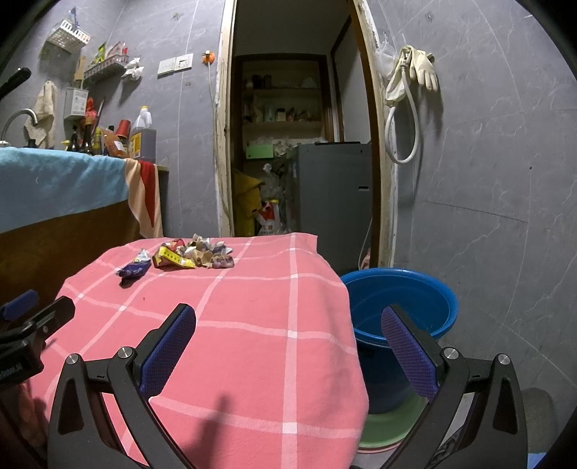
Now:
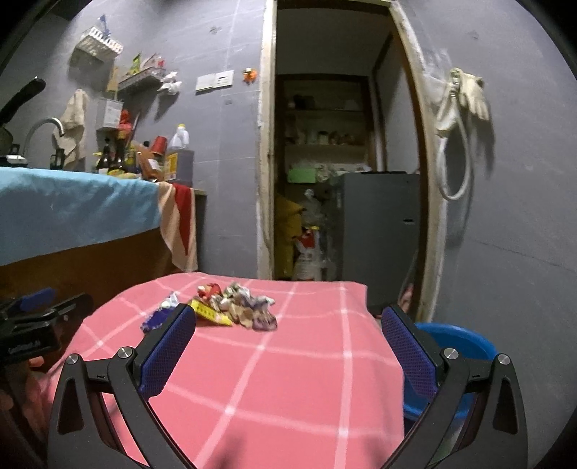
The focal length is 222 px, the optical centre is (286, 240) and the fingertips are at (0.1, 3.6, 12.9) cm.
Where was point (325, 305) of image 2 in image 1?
[277, 248]
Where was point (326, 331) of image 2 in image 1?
[278, 264]
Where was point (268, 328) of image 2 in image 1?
[226, 265]
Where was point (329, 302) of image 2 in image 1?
[281, 246]
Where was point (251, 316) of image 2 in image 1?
[211, 258]
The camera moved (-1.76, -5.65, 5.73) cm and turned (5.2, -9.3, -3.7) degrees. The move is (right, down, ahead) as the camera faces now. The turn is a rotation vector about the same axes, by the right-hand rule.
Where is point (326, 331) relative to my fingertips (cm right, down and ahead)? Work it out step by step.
Match in image 1: (278, 264)
Lens distortion: too large to triangulate
Estimated depth ≈ 28.2 cm
Right of the camera ≈ 5.5 cm
Down from the camera ≈ 12.4 cm
From the fingertips = (right, down, depth) - fingertips = (5.5, 12.4, 28.2) - (0.1, 3.6, 12.9) = (5.4, 8.8, 15.3) cm
Between the fingers? no
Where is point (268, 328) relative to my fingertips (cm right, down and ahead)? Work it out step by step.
Match in image 1: (226, 265)
Lens distortion: too large to triangulate
Estimated depth ≈ 29.6 cm
Right of the camera ≈ -2.6 cm
Down from the camera ≈ 12.4 cm
From the fingertips = (right, down, depth) - fingertips = (-2.6, 12.4, 29.6) - (0.1, 3.6, 12.9) = (-2.7, 8.8, 16.7) cm
Between the fingers? no
